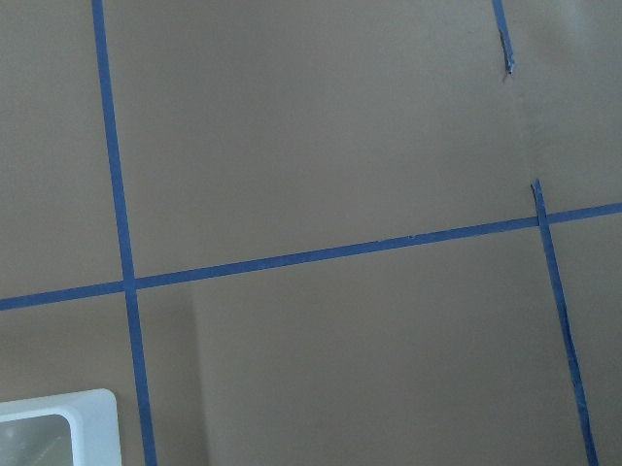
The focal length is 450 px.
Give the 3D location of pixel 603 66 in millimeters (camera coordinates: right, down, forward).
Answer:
(302, -176, 466)

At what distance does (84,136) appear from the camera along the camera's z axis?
16.43 inches

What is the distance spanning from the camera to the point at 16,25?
42.2 centimetres

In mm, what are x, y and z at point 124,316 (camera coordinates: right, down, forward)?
(-167, 72, 404)

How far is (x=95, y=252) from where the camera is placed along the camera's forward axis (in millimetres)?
408

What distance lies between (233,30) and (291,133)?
0.381ft

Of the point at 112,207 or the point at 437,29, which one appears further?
the point at 437,29

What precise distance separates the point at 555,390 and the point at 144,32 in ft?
1.704

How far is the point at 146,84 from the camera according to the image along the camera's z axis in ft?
1.401

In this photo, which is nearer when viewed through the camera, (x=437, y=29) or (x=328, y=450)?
(x=328, y=450)

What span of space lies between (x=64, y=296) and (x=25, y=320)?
1.52 inches

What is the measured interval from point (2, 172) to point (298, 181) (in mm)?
269

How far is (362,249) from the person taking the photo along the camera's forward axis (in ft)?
1.403

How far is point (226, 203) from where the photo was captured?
422 millimetres

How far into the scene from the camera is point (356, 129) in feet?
1.441

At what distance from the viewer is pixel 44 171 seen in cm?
41.1

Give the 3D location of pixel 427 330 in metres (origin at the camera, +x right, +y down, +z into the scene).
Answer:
(0.108, 0.089, 0.424)

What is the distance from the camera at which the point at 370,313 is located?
422mm

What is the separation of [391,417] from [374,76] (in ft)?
1.070

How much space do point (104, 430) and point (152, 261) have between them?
5.61 inches
